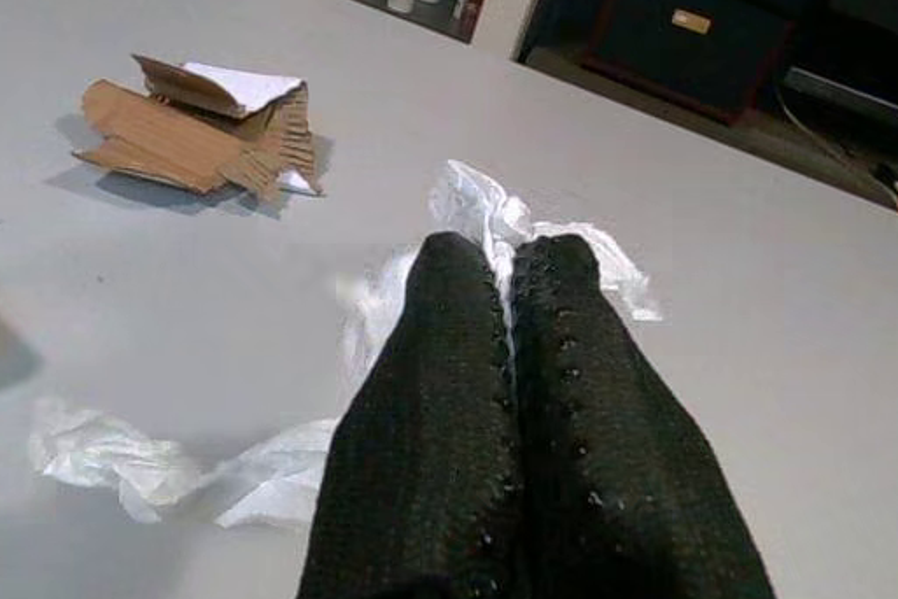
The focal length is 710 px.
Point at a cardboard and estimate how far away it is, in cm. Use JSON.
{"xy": [186, 135], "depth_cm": 30.8}
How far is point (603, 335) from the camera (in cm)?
7.2
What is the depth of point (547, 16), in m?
1.066
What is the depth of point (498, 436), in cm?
6.2
